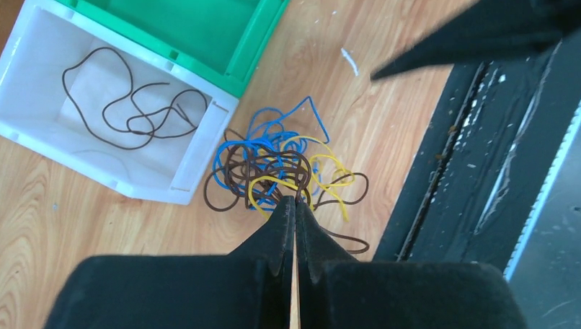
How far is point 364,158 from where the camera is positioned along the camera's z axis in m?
0.35

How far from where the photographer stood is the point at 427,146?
359mm

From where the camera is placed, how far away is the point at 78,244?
0.35 metres

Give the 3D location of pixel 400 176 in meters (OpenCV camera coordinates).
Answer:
(0.127, 0.014, 0.355)

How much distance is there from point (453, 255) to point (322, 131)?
21.3 cm

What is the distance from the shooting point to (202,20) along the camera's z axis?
0.33 meters

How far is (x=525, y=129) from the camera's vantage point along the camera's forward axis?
0.35 meters

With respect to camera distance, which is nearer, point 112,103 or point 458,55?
point 458,55

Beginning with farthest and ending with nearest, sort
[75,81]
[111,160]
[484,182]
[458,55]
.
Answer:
[484,182] > [75,81] > [111,160] > [458,55]

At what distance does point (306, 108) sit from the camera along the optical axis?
0.35m

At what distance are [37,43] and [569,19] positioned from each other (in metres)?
0.36

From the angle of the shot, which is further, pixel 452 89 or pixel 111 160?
pixel 452 89

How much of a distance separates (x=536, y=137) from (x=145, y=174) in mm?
436

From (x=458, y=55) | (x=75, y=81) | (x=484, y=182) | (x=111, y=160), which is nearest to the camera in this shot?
(x=458, y=55)

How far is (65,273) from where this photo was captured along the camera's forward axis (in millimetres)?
353

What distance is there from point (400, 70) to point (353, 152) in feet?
0.67

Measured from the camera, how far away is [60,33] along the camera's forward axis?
287 millimetres

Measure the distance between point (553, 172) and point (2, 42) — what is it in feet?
2.00

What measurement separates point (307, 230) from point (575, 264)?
0.44 meters

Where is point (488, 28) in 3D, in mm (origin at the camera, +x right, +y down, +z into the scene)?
(74, -51, 114)

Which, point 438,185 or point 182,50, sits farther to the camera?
point 438,185

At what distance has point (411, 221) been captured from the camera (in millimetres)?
372

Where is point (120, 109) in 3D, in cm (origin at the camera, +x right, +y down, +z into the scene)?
(-18.2, -5.9, 33.7)
